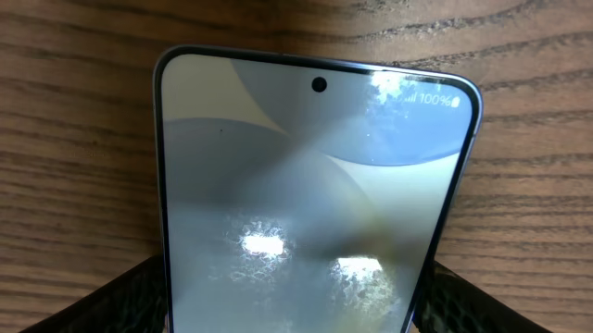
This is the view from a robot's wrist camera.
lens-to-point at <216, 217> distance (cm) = 7.7
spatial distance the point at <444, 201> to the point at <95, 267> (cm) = 11.0
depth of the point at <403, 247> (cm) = 8.0
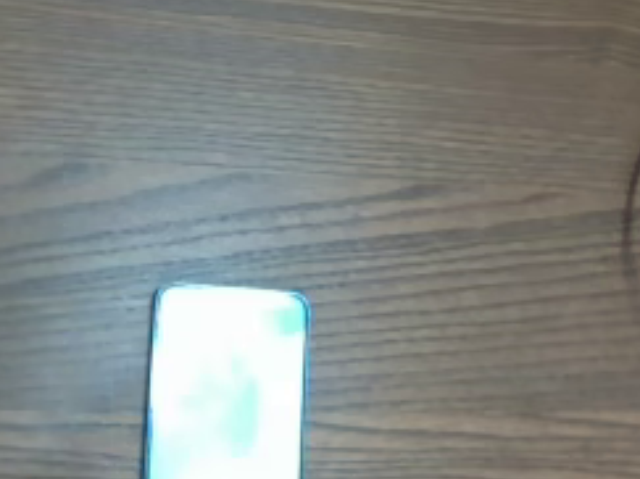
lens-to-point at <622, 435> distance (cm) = 47.9
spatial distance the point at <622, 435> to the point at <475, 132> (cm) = 18.3
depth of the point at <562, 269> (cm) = 48.4
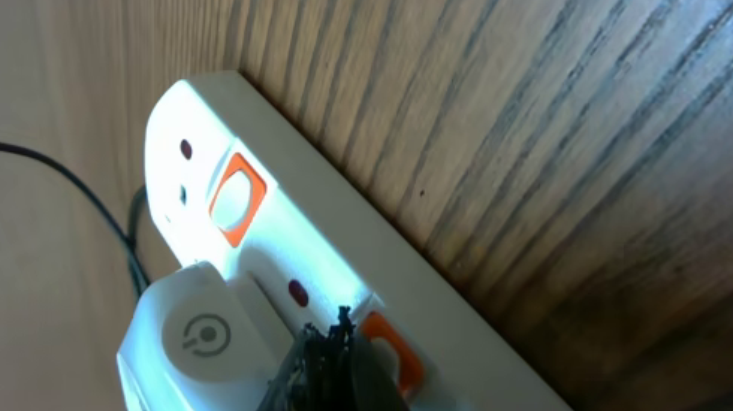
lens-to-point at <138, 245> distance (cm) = 30.9
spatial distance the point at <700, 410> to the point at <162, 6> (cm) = 19.1
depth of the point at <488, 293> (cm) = 10.2
